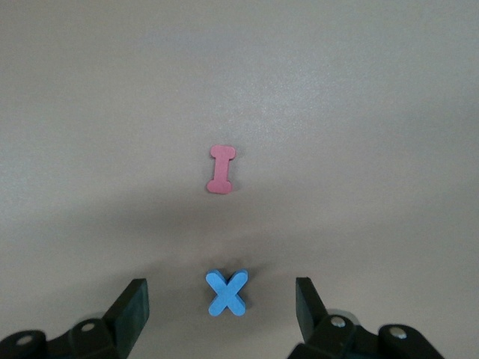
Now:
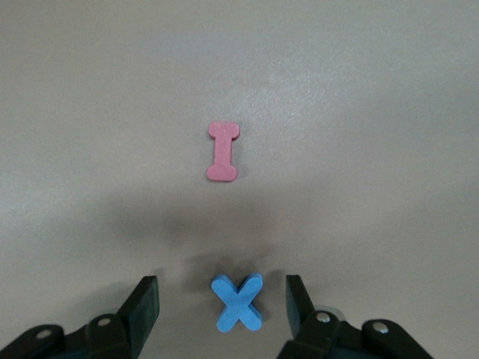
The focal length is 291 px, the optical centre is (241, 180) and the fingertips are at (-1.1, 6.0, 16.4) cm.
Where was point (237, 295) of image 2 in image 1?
[226, 286]
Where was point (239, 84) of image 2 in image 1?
[238, 114]
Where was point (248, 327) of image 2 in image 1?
[233, 312]
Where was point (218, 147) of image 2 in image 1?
[218, 166]
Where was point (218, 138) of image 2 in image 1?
[218, 158]
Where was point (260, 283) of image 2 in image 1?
[245, 277]
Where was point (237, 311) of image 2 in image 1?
[226, 299]
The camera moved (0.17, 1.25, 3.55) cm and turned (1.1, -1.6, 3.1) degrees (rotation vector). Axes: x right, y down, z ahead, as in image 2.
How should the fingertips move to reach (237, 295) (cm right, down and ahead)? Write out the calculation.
Same point in image 1: (226, 286)
Lens distortion: small
With the camera's turn undone = (226, 286) rotated by (-1.1, 1.6, -3.1) degrees = (240, 293)
Shift in x = 240 − 237 = 3 px, too small to triangulate
Depth ≈ 16.3 cm
Right of the camera = (x − centre x) × depth / focal length = (237 − 241) × 16.3 / 291 = -0.2 cm
Down from the camera = (y − centre y) × depth / focal length = (295 − 180) × 16.3 / 291 = 6.4 cm
Offset = (right, down, depth) − fingertips = (-0.2, 6.4, 16.3) − (-1.1, 6.0, 16.4) = (0.9, 0.4, -0.1) cm
Between the fingers? yes
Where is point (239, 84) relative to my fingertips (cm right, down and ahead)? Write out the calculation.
Same point in image 1: (238, 114)
Lens distortion: small
With the camera's turn undone = (238, 114) rotated by (-1.1, 1.6, -3.1) degrees = (243, 120)
Shift in y = 120 − 84 = 36 px
Pixels from centre = 120 − 180 = -60 px
Depth = (focal length × move down − pixels from centre × move ahead) / shift = (291 × 1.25 − (-60) × 3.55) / 36 = (363.75 − (-213)) / 36 = 576.75 / 36 = 16.0 cm
Right of the camera = (x − centre x) × depth / focal length = (239 − 241) × 16.0 / 291 = -0.1 cm
Down from the camera = (y − centre y) × depth / focal length = (84 − 180) × 16.0 / 291 = -5.3 cm
Offset = (right, down, depth) − fingertips = (-0.1, -5.3, 16.0) − (-1.1, 6.0, 16.4) = (1.0, -11.3, -0.4) cm
Between the fingers? no
